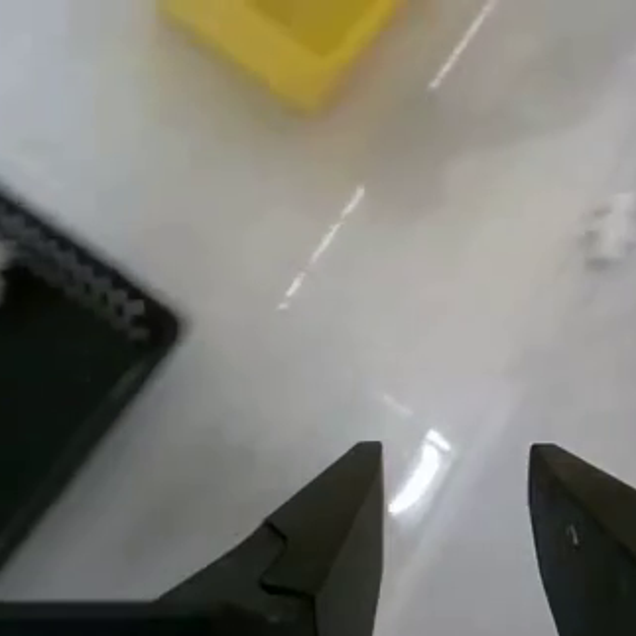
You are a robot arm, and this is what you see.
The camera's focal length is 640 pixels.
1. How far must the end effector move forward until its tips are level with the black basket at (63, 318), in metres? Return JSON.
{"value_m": 0.138}
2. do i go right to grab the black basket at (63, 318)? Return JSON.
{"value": false}
